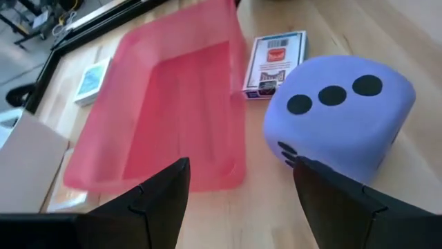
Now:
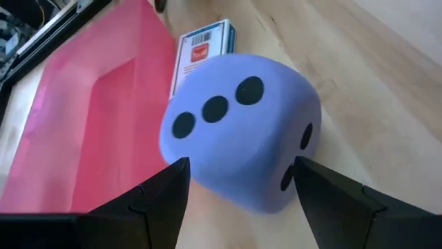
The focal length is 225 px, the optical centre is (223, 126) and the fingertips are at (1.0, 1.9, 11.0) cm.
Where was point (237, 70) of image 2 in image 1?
[352, 68]
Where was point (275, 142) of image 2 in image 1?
[391, 129]
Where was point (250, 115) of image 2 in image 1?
[369, 104]
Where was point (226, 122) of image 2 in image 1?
[344, 107]
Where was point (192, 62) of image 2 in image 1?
[268, 62]
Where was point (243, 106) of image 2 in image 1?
[361, 97]
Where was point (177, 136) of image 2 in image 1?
[294, 112]
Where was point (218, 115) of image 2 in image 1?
[336, 100]
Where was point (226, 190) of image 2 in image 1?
[334, 160]
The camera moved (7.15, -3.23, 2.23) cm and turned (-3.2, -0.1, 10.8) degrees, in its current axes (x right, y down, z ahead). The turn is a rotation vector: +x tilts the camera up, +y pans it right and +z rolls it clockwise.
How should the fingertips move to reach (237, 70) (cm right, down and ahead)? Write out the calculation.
Same point in image 1: (352, 68)
Lens distortion: small
Without the rotation = (352, 68) rotated by (3.2, 0.1, -10.8) degrees = (340, 31)
Parallax in x = 340 - 237 = 103 px
Pixels from centre = 340 - 223 = 117 px
Depth = (focal length × move right - pixels from centre × move ahead) / parallax = (225 × 7.15 - 117 × 2.23) / 103 = (1608.75 - 260.91) / 103 = 1347.84 / 103 = 13.1 cm
Right of the camera = (x - centre x) × depth / focal length = (237 - 223) × 13.1 / 225 = 0.8 cm
Down from the camera = (y - centre y) × depth / focal length = (70 - 126) × 13.1 / 225 = -3.3 cm
From the fingertips = (right, down, depth) - fingertips = (0.8, -3.3, 13.1) - (1.0, 1.9, 11.0) = (-0.2, -5.2, 2.1) cm
Between the fingers? no
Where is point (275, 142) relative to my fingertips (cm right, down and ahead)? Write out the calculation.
Same point in image 1: (391, 129)
Lens distortion: small
Without the rotation = (391, 129) rotated by (3.2, 0.1, -10.8) degrees = (389, 85)
Parallax in x = 389 - 275 = 114 px
Pixels from centre = 389 - 223 = 166 px
Depth = (focal length × move right - pixels from centre × move ahead) / parallax = (225 × 7.15 - 166 × 2.23) / 114 = (1608.75 - 370.18) / 114 = 1238.57 / 114 = 10.9 cm
Right of the camera = (x - centre x) × depth / focal length = (275 - 223) × 10.9 / 225 = 2.5 cm
Down from the camera = (y - centre y) × depth / focal length = (142 - 126) × 10.9 / 225 = 0.8 cm
From the fingertips = (right, down, depth) - fingertips = (2.5, 0.8, 10.9) - (1.0, 1.9, 11.0) = (1.5, -1.1, -0.1) cm
Between the fingers? maybe
